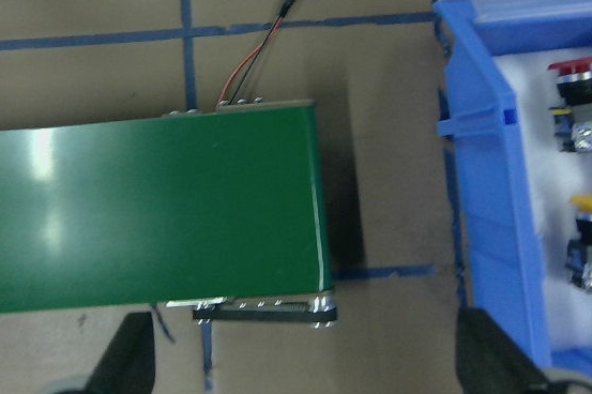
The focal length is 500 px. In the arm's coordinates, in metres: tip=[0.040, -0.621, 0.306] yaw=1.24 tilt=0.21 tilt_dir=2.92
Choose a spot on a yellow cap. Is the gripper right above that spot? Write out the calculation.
Yellow cap: pixel (588, 202)
Going straight down, the gripper lands at: (289, 242)
Error right in the image ≈ 0.243 m
Error up in the image ≈ 0.025 m
Image right, in the arm's axes = (cos(yaw), sin(yaw)) = (cos(1.24), sin(1.24)) = (0.325, 0.946)
Image up, in the arm's axes = (-sin(yaw), cos(yaw)) = (-0.946, 0.325)
Move = error right × image right + error up × image up = 0.243 × (0.325, 0.946) + 0.025 × (-0.946, 0.325) = (0.055, 0.238) m
New position = tip + move = (0.040, -0.621) + (0.055, 0.238) = (0.095, -0.383) m
Distance to move = √(0.055² + 0.238²) = 0.244 m
Lined up (within 0.02 m)? 0.244 ≥ 0.02, so no
